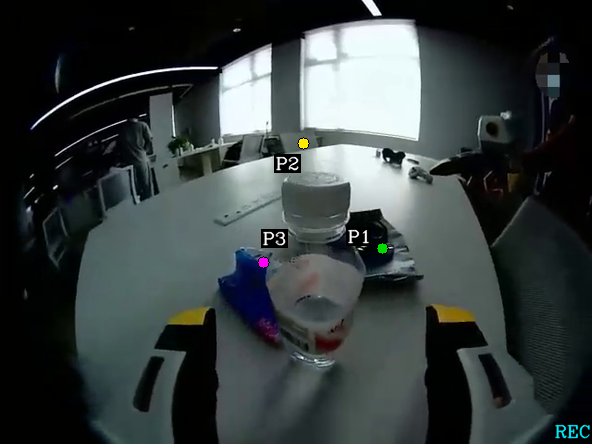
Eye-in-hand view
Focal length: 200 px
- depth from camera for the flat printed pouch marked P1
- 11.7 inches
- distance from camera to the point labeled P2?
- 66.7 inches
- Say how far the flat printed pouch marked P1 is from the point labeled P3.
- 7.1 inches
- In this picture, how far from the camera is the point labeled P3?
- 9.7 inches
